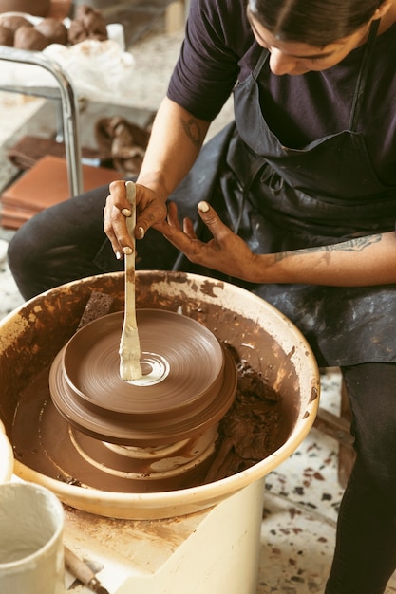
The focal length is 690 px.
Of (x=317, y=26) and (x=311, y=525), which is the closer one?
(x=317, y=26)

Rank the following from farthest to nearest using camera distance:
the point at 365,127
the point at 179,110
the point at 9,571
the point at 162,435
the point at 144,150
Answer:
1. the point at 144,150
2. the point at 179,110
3. the point at 365,127
4. the point at 162,435
5. the point at 9,571

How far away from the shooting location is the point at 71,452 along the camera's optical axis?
1.45 m

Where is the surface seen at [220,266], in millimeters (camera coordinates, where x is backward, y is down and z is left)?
(-1592, -72, -53)

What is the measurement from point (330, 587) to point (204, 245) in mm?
829

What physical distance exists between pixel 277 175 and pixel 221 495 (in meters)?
0.85

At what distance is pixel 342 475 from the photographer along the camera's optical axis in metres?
2.04

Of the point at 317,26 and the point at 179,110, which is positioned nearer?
the point at 317,26

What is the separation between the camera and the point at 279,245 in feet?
5.57

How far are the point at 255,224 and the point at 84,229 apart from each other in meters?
0.45

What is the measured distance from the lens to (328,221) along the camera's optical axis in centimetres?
165

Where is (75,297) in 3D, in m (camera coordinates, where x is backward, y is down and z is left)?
(-1.66, 0.00, 0.30)

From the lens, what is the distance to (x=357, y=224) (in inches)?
63.8

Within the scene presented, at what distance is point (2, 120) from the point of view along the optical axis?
152 inches

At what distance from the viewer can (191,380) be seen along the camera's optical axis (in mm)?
1420

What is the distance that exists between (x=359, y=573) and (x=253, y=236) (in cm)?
82

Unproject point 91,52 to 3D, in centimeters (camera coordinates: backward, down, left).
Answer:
(-263, -94, 41)

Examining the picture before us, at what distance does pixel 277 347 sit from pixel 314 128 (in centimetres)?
51

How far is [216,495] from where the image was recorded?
3.84ft

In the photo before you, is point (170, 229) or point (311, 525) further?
point (311, 525)

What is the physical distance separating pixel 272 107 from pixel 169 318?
1.85ft

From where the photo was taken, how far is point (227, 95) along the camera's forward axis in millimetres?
1821

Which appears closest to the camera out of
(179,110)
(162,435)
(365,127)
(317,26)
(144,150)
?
(317,26)
